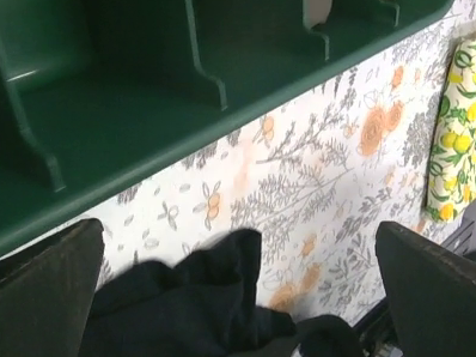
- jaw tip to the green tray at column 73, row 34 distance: 4.1in
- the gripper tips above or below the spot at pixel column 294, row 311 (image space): above
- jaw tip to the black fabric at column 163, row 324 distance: 5.1in
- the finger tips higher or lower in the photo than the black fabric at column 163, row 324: higher
